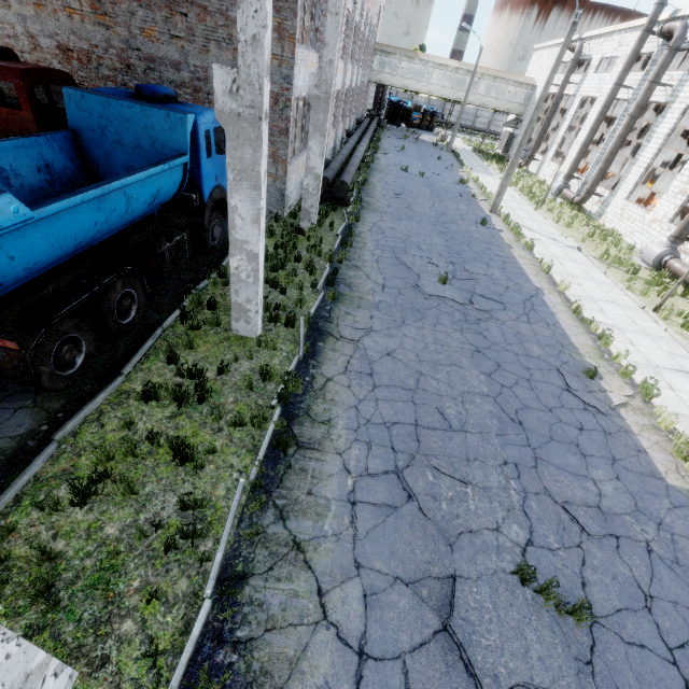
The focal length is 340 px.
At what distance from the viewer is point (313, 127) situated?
11.3m

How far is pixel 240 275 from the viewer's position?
23.0ft

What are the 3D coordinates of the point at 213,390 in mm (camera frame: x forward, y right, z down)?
(6570, -2495, 873)

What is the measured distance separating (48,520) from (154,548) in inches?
55.1

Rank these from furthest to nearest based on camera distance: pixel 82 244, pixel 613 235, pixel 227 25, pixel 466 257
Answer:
pixel 613 235 > pixel 466 257 > pixel 227 25 > pixel 82 244

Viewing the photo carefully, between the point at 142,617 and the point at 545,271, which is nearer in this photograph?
the point at 142,617

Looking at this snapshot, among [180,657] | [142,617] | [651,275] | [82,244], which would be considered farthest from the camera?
[651,275]

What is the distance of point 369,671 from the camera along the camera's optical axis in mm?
3871

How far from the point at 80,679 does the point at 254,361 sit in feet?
16.4

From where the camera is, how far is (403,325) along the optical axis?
373 inches

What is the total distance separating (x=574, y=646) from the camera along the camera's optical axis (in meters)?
4.39

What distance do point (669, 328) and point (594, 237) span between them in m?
11.0

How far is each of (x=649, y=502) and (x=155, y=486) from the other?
8509 mm

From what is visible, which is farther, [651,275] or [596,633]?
[651,275]

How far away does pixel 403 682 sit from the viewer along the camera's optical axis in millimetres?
3850

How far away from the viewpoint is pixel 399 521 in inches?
205

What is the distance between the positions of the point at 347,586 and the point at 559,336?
9565 millimetres

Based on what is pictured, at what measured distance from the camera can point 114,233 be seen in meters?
7.18

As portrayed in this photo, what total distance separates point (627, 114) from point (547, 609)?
1248 inches

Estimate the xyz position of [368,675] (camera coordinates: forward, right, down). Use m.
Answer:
(3.84, 0.27, 3.69)

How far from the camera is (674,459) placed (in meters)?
7.31

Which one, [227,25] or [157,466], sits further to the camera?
[227,25]

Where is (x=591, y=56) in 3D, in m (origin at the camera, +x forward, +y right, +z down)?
(29.50, 21.16, -24.66)
